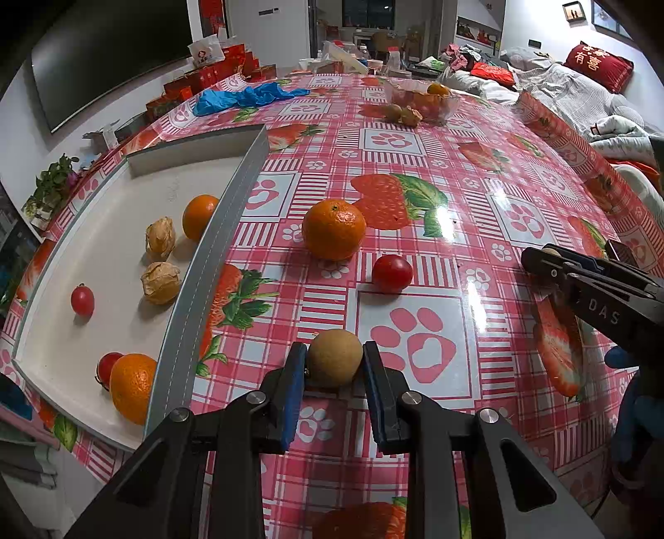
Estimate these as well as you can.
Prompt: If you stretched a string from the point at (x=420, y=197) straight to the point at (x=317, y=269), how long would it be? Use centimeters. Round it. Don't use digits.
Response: Eleven centimetres

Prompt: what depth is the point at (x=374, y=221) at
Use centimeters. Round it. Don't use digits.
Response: Nineteen centimetres

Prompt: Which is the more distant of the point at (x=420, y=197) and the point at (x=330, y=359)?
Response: The point at (x=420, y=197)

